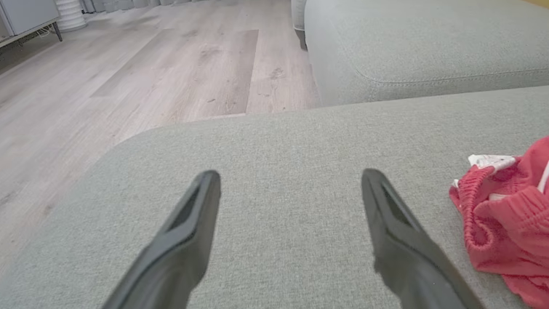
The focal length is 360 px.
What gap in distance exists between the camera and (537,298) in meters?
0.19

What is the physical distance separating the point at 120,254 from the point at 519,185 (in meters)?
0.29

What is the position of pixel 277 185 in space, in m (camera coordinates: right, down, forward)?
(0.003, 0.027, 0.317)

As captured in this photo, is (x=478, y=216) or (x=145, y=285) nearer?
(x=145, y=285)

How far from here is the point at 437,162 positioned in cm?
30.9

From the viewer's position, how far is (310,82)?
1481mm

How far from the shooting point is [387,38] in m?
0.71

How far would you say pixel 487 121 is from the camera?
1.178 ft

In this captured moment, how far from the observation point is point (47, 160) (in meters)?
1.18

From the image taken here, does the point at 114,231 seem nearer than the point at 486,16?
Yes

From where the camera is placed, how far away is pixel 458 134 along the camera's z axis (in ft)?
1.13

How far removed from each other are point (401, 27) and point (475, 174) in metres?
0.61

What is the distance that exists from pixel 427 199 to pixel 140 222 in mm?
235

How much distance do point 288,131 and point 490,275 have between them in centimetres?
24.7

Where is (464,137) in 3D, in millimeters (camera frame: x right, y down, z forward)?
(185, -16, 337)

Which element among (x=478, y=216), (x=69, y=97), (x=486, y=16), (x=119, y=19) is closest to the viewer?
(x=478, y=216)

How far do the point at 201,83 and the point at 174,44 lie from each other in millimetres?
759

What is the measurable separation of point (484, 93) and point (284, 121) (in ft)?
0.86

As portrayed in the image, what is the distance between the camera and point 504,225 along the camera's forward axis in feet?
0.62

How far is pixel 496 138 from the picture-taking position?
0.33m

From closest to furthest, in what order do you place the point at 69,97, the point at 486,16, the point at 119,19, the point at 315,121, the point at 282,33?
the point at 315,121, the point at 486,16, the point at 69,97, the point at 282,33, the point at 119,19

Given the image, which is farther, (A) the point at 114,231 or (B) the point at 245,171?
(B) the point at 245,171

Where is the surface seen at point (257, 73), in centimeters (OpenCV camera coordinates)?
(-7.9, -37.3, 163.4)
